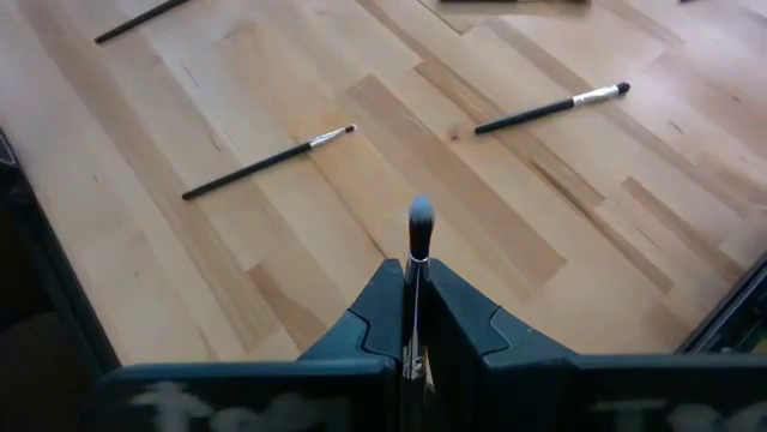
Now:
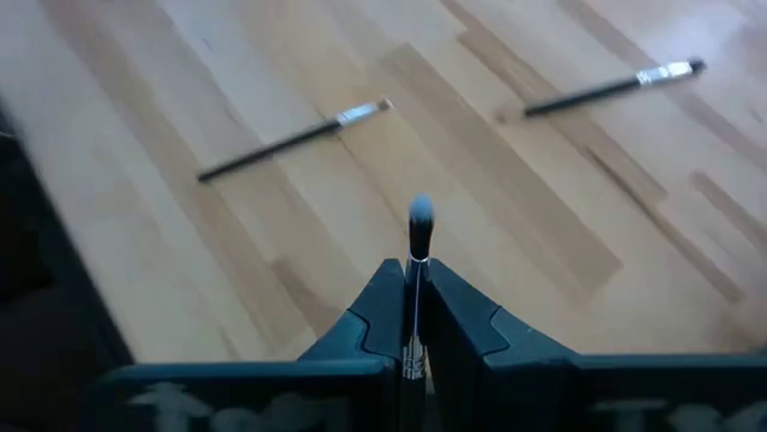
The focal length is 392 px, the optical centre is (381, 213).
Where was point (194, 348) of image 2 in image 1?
[175, 351]
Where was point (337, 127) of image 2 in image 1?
[308, 149]
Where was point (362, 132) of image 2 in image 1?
[330, 152]
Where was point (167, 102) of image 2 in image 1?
[156, 131]
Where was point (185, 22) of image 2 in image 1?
[174, 61]
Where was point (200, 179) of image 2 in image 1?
[184, 197]
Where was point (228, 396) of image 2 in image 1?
on the gripper
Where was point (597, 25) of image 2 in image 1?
[538, 55]
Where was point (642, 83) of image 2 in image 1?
[577, 104]
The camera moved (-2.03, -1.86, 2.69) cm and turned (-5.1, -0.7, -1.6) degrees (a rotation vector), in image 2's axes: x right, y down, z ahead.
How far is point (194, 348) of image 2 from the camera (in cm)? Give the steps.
In image 1: (175, 351)
Lens distortion: small
With the camera's turn undone = (175, 351) rotated by (5.1, 0.7, 1.6) degrees = (183, 307)
Shift in y = 307 - 348 = -41 px
Pixels from centre = 307 - 213 = 94 px
Depth = (focal length · move down - pixels from centre · move ahead) / shift = (392 · (-1.86) - 94 · 2.69) / (-41) = (-729.12 - 252.86) / (-41) = -981.98 / (-41) = 24.0 cm
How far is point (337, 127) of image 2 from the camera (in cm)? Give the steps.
In image 1: (308, 149)
Lens distortion: small
With the camera's turn undone = (308, 149) rotated by (5.1, 0.7, 1.6) degrees = (314, 111)
Shift in x = 314 - 337 = -23 px
Pixels from centre = 314 - 381 = -67 px
Depth = (focal length · move right - pixels from centre · move ahead) / shift = (392 · (-2.03) - (-67) · 2.69) / (-23) = (-795.76 - (-180.23)) / (-23) = -615.53 / (-23) = 26.8 cm
